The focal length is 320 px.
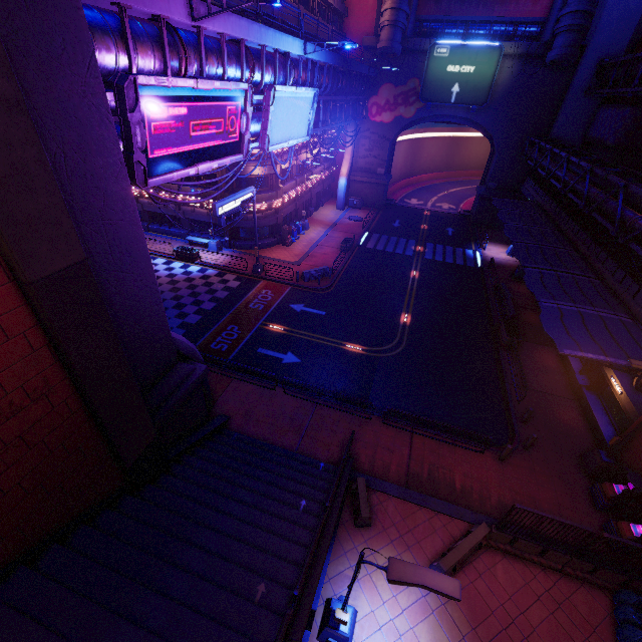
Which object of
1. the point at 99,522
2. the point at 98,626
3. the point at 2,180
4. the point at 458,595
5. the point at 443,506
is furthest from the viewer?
the point at 443,506

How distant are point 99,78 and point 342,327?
18.0 meters

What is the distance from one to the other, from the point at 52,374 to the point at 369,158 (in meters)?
45.2

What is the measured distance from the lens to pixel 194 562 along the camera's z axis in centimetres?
830

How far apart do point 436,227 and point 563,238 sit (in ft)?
63.5

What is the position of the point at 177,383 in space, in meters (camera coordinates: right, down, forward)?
(-5.51, 2.40, 12.29)

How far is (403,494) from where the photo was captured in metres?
13.4

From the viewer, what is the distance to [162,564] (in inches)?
312

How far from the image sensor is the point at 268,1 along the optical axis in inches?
390

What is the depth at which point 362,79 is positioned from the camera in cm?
3356

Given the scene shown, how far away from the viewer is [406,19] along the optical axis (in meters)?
33.8

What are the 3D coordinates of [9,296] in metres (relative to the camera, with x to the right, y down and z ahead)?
(-5.75, -0.45, 5.93)

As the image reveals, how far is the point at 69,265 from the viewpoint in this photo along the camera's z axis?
6.53 metres

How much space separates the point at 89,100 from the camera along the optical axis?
729cm

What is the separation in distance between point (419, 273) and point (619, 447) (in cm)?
1999

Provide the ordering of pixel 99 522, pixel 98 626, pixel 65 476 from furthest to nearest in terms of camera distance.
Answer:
pixel 99 522
pixel 65 476
pixel 98 626

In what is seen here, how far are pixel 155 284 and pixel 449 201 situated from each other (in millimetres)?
53607

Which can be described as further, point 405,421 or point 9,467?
point 405,421

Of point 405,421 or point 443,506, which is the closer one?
point 443,506

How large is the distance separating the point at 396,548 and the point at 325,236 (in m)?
30.7

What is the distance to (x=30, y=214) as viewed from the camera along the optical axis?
567 centimetres

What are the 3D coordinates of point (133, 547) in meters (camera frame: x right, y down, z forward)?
(-4.95, 5.98, 8.49)
